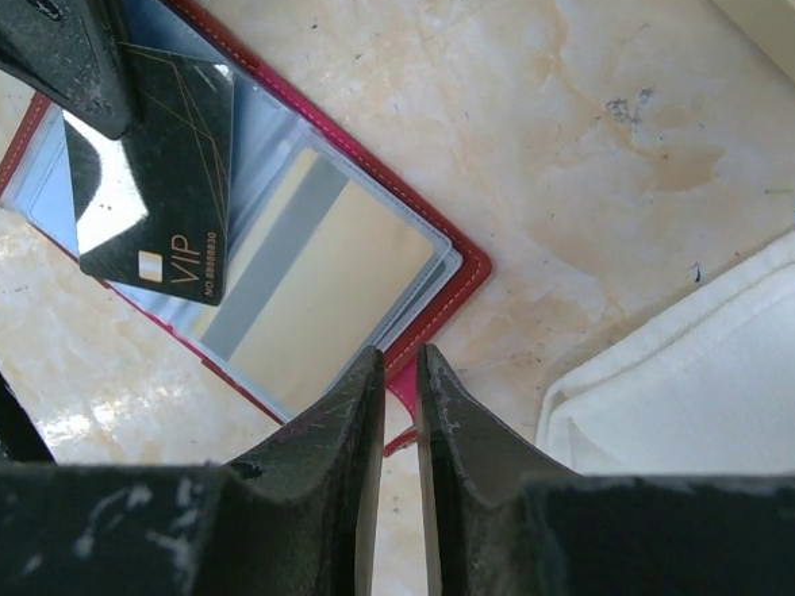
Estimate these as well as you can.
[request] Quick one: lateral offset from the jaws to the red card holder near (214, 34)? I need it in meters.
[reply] Left: 0.060 meters
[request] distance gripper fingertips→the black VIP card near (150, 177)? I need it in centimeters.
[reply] Around 10.6 centimeters
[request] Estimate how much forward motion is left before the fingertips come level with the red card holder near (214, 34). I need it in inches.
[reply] Around 3.9 inches
